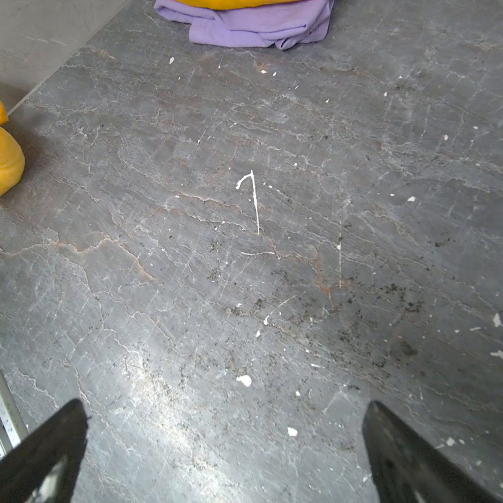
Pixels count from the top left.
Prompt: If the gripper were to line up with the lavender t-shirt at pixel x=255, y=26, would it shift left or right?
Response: Right

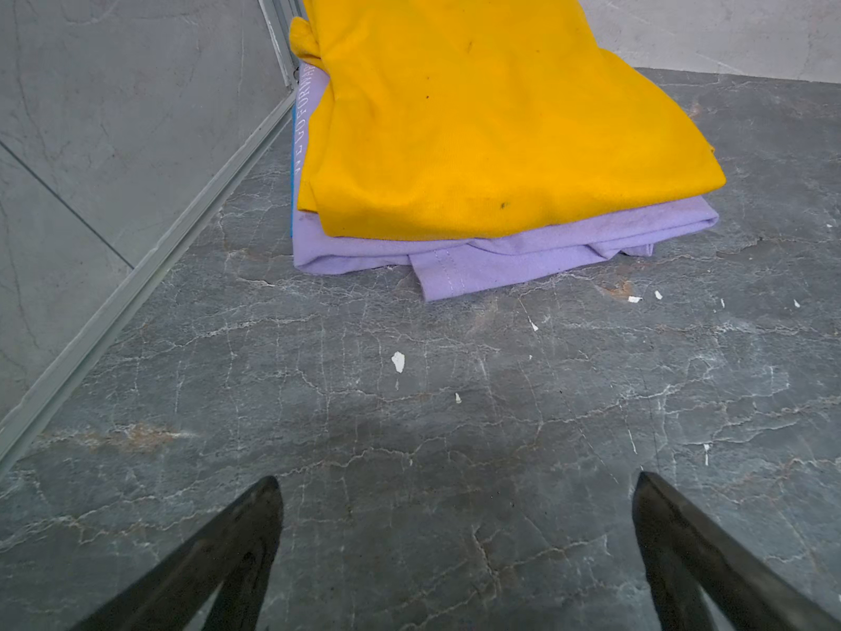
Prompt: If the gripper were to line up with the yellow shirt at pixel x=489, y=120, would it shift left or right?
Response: Right

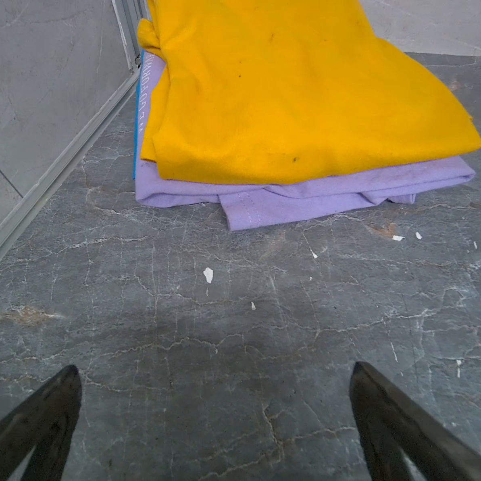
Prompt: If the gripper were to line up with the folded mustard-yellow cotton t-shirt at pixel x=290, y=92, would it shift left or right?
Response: Right

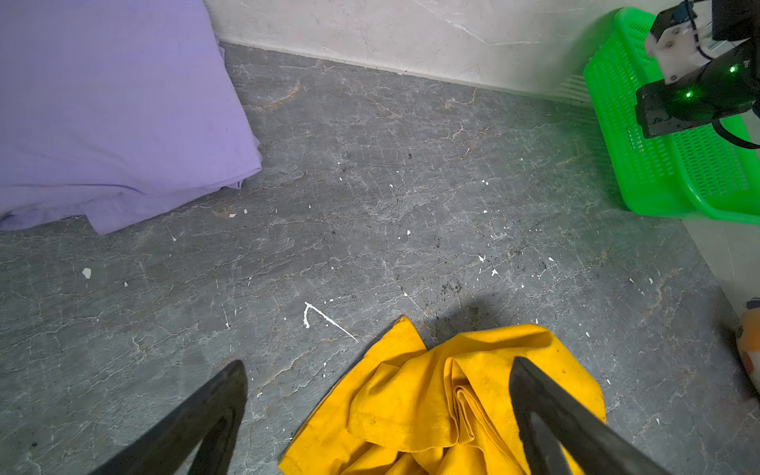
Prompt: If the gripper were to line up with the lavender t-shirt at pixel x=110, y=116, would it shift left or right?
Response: Left

